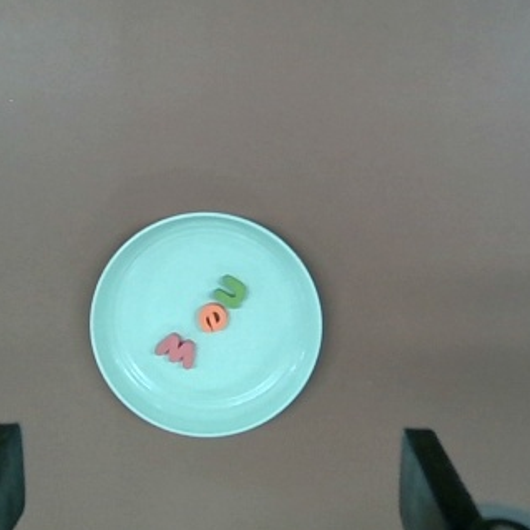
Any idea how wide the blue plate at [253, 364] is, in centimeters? My estimate is 19.9 cm.
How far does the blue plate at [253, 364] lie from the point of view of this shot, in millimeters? About 575 mm.
